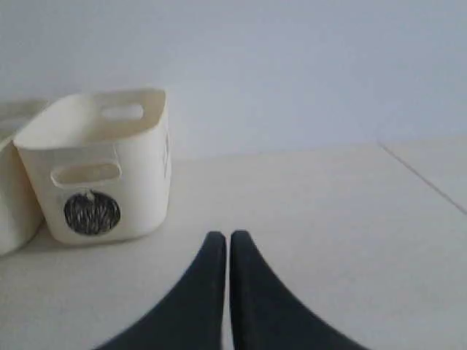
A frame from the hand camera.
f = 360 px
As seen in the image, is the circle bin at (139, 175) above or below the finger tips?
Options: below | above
above

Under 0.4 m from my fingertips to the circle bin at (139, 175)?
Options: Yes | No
Yes

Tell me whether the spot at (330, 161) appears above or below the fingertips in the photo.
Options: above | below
above

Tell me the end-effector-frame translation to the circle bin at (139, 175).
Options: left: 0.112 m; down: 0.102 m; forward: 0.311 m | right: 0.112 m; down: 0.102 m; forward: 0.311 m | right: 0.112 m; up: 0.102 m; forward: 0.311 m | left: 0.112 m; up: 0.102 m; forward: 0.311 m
left: 0.112 m; down: 0.102 m; forward: 0.311 m

